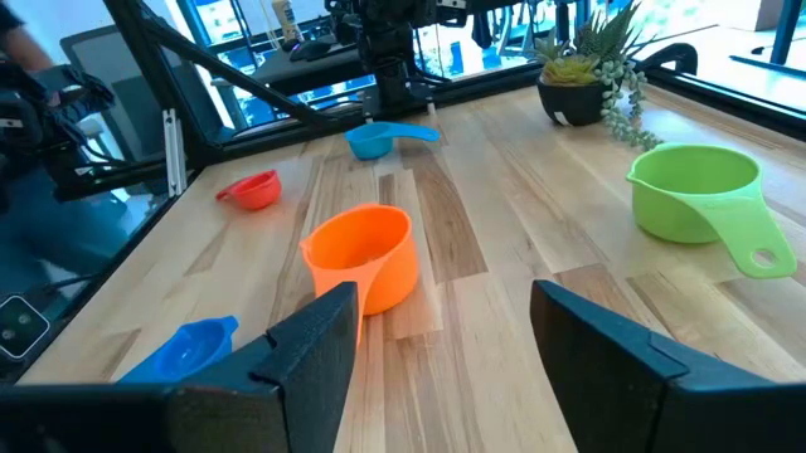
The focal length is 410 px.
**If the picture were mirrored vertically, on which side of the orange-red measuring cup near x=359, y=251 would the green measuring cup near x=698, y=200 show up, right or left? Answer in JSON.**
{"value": "right"}

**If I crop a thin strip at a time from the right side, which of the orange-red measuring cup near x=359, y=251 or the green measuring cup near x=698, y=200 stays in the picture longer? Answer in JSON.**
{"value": "the orange-red measuring cup"}

